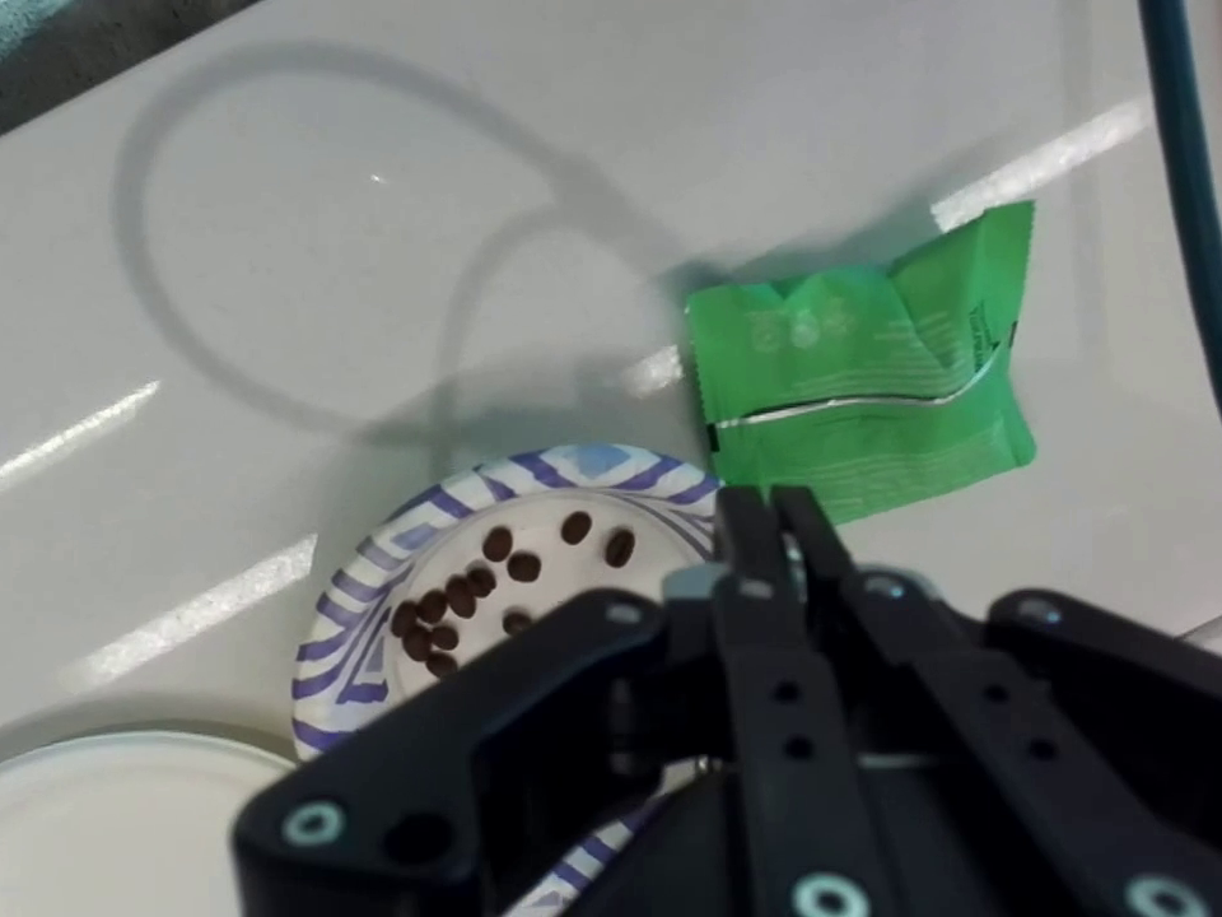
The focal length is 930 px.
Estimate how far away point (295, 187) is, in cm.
23.7
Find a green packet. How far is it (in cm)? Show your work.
Location: (852, 354)
Edge pixels: (708, 424), (1012, 339)
Size in the image = √((1012 − 708)² + (424 − 339)²) = 316 px
Physical size ≈ 8.9 cm
Depth = focal length × physical size ÷ size in the image = 930 × 8.9 ÷ 316 = 26.2 cm
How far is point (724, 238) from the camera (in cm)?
26.1
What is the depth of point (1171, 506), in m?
0.324
